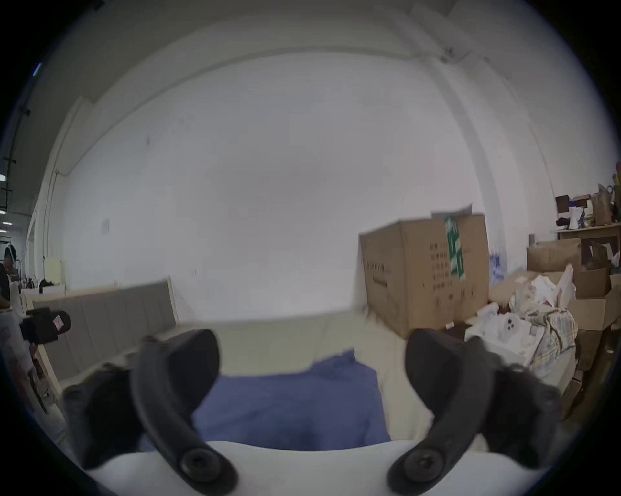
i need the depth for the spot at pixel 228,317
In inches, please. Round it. around 48 inches
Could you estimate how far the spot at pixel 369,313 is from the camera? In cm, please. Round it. around 105 centimeters
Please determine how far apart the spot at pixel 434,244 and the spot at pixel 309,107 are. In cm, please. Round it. around 146 centimeters
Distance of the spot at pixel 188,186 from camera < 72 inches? yep
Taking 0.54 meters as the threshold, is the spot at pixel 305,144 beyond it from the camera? yep
